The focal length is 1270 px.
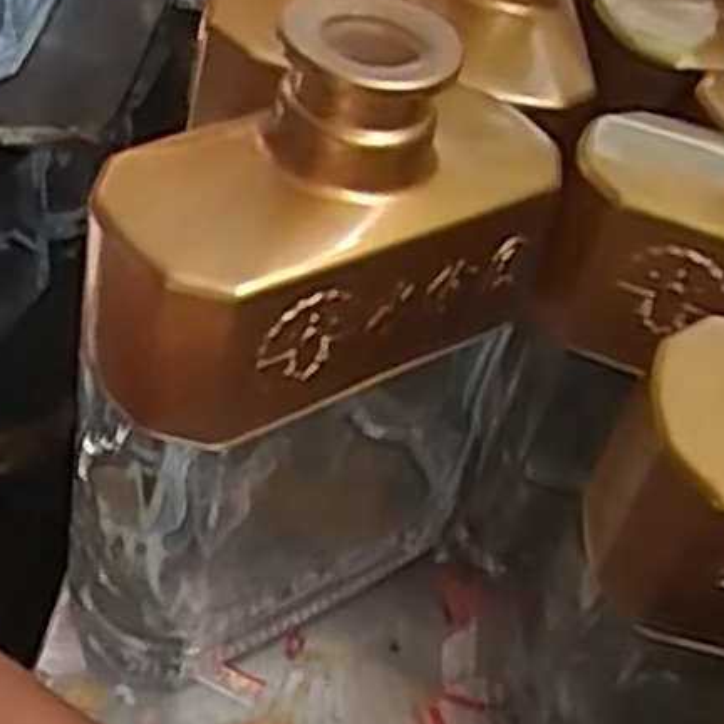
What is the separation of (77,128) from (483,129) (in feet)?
0.626

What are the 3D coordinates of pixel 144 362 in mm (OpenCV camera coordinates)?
(-45, 0, 264)

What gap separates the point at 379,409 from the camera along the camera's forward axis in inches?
16.18

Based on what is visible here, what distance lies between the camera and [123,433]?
0.910 feet

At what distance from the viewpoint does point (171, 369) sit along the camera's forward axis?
0.262 m

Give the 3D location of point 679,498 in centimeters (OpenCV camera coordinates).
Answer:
(6.0, 2.6, 24.3)

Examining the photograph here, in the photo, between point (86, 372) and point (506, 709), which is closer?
point (86, 372)

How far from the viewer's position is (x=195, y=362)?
259 millimetres

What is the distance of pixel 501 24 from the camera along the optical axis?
1.139ft

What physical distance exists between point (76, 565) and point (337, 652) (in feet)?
0.248

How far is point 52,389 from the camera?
0.588m

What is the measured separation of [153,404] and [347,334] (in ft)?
0.144

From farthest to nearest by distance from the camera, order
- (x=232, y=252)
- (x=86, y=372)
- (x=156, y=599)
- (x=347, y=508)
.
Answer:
(x=347, y=508)
(x=156, y=599)
(x=86, y=372)
(x=232, y=252)

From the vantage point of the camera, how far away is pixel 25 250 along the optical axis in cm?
64.4

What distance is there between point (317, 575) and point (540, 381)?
0.272 ft

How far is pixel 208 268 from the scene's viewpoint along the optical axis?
0.247 m

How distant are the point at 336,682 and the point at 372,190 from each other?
0.150 m

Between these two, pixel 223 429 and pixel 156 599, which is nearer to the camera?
pixel 223 429

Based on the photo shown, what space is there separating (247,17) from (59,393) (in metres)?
0.306

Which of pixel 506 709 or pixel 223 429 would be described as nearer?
pixel 223 429

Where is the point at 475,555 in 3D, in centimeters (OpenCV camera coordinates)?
(3.4, 5.7, 38.1)

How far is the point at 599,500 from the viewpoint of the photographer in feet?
0.870

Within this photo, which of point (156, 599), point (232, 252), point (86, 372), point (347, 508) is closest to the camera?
point (232, 252)
